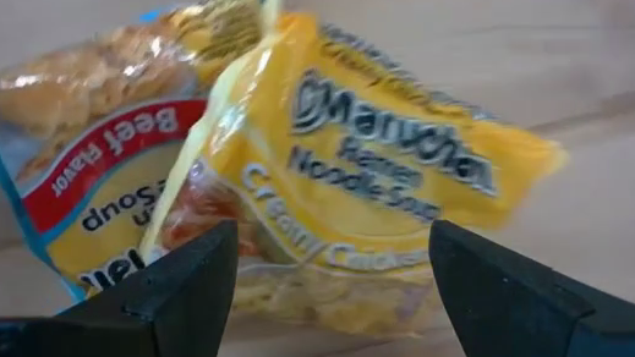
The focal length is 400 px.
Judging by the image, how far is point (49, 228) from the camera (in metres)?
0.136

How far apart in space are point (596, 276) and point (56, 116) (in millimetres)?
272

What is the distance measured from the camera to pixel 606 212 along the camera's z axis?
222 mm

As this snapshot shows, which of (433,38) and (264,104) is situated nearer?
(264,104)

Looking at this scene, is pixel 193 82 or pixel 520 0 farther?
pixel 520 0

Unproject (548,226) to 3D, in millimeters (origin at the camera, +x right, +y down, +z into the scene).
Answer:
(124, 26, 218)

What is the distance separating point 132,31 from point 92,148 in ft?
0.147

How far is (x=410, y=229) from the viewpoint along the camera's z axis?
5.99 inches

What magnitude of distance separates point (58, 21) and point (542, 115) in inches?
9.54

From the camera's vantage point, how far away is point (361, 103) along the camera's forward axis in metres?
0.138

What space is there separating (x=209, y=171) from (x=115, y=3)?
0.112 meters

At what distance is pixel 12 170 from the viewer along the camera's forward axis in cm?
13.3

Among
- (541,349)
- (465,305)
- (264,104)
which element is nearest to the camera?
(541,349)

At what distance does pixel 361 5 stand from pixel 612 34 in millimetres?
136

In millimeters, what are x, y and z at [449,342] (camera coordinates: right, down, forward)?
(70, 88, 217)

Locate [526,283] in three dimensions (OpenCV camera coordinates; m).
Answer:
(0.037, 0.018, 0.071)

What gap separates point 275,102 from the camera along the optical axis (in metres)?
0.119

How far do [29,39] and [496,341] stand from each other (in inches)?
8.34

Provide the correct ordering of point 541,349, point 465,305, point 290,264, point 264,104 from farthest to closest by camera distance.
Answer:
point 290,264, point 264,104, point 465,305, point 541,349

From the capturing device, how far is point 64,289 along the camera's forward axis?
184 mm

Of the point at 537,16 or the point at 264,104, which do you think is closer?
the point at 264,104

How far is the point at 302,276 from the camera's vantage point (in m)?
0.142

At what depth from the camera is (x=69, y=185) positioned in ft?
0.439
